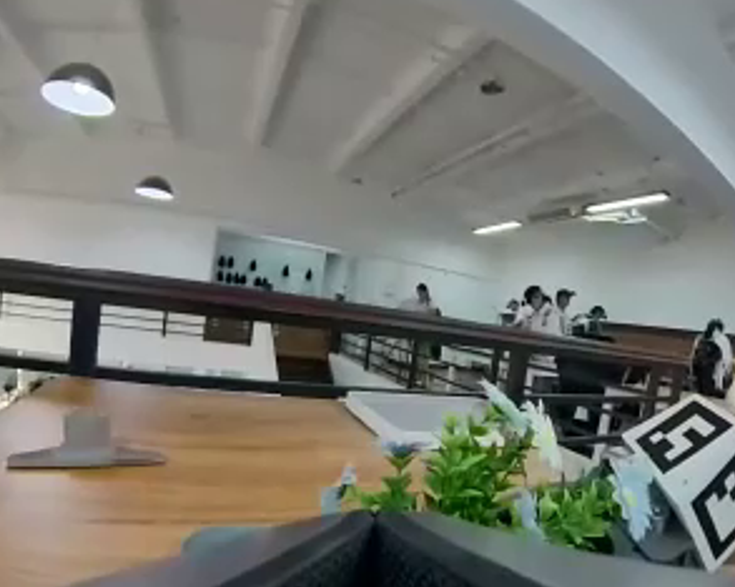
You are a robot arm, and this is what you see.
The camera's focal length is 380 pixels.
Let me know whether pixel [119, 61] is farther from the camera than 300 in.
No

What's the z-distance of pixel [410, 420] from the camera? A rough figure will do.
That's 73 cm.

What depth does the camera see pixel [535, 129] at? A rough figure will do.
422 cm from the camera.

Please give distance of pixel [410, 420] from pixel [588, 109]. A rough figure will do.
My estimate is 424 cm.

